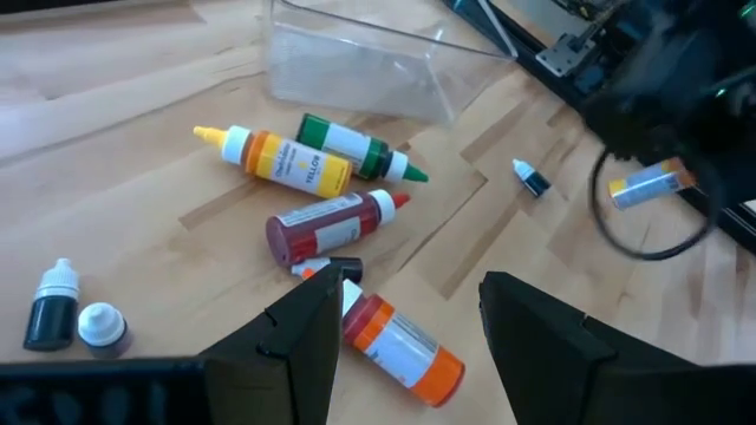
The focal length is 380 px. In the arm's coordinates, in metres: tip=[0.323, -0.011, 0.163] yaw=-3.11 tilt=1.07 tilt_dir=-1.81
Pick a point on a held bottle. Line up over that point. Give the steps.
Held bottle: pixel (649, 183)
Going straight down, the gripper lands at: (275, 408)
Offset right in the image ≈ 0.274 m
Offset up in the image ≈ 0.180 m
Image right, in the arm's axes = (cos(yaw), sin(yaw)) = (cos(-3.11), sin(-3.11)) = (-1.000, -0.032)
Image up, in the arm's axes = (-sin(yaw), cos(yaw)) = (0.032, -1.000)
Move = offset right × image right + offset up × image up = 0.274 × (-1.000, -0.032) + 0.180 × (0.032, -1.000) = (-0.268, -0.189) m
Target = tip + move = (0.323, -0.011) + (-0.268, -0.189) = (0.055, -0.200) m
Length of the move = √((-0.268)² + (-0.189)²) = 0.328 m
Already lined up (within 0.02 m)? 0.328 ≥ 0.02, so no
